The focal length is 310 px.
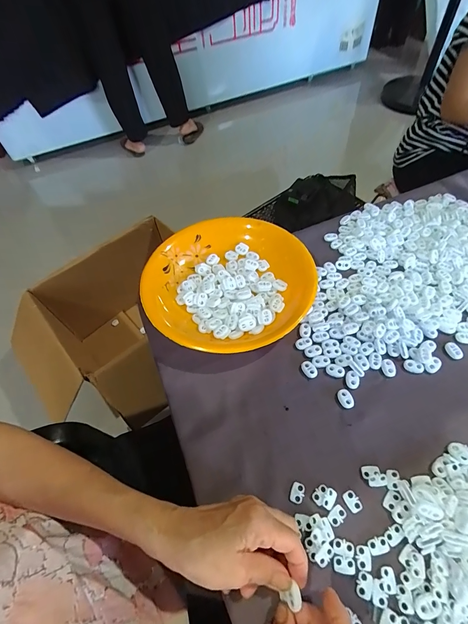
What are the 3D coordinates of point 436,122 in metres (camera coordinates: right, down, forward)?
(0.525, -0.493, 0.809)

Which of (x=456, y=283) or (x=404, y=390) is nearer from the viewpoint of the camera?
(x=404, y=390)

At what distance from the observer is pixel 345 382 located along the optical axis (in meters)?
0.38

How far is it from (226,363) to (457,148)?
2.758 ft

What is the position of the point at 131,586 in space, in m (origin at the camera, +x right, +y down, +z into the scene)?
(-0.093, 0.248, 0.282)

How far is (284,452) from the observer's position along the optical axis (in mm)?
342

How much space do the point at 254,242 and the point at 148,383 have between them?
43.5 cm

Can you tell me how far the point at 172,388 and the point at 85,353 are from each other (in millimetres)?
821

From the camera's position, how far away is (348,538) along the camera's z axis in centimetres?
29.3

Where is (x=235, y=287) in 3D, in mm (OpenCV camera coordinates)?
(2, -36, 454)

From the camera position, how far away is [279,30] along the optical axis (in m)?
1.83

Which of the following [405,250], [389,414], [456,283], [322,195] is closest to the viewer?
[389,414]

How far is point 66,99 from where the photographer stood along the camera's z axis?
5.798 ft

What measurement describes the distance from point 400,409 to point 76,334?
39.38 inches

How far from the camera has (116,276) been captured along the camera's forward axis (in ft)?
3.30

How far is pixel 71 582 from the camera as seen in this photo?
231 millimetres

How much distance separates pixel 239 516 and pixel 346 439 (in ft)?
0.49

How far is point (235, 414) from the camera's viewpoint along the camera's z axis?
0.37 m

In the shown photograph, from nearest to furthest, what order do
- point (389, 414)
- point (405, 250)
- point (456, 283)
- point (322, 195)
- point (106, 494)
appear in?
1. point (106, 494)
2. point (389, 414)
3. point (456, 283)
4. point (405, 250)
5. point (322, 195)

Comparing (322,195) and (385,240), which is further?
(322,195)

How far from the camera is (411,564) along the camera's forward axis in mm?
278

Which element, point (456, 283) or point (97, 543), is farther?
point (456, 283)

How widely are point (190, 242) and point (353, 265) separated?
0.26 m
